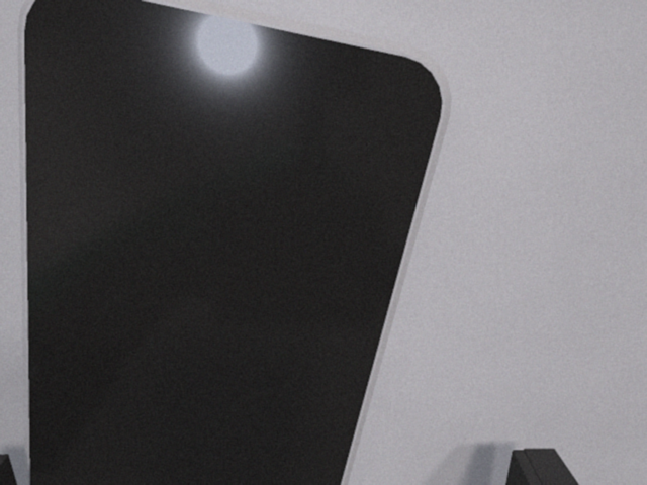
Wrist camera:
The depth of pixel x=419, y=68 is 8.1cm.
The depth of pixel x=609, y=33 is 8.7cm.
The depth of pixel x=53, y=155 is 8.6cm.
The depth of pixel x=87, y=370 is 10.1cm.
